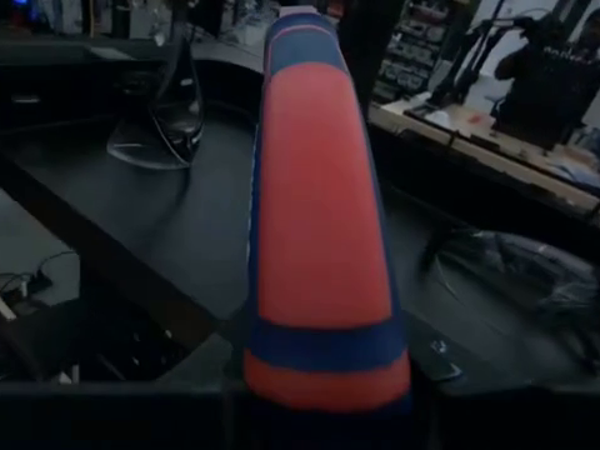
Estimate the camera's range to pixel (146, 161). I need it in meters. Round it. 0.24 meters.
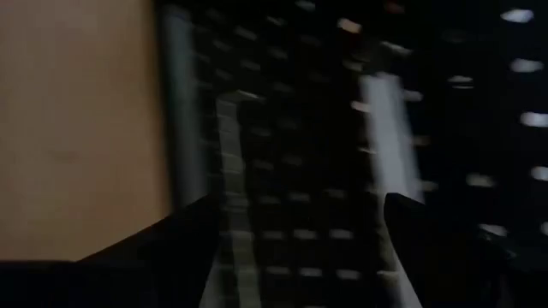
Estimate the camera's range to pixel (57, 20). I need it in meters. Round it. 0.24 meters.
